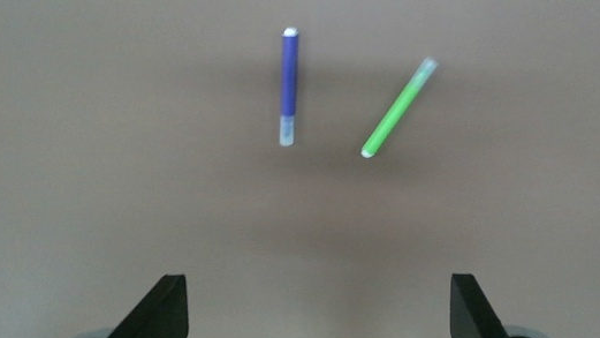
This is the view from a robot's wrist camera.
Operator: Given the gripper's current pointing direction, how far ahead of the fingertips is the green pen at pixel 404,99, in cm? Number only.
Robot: 33.5
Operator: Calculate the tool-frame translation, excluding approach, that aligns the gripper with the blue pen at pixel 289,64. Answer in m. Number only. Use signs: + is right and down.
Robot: -0.054, -0.090
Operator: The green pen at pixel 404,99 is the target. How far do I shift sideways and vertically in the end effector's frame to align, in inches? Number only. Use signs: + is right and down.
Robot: +2.8, -2.0
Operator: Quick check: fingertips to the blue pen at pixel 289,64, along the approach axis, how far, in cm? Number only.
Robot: 33.7
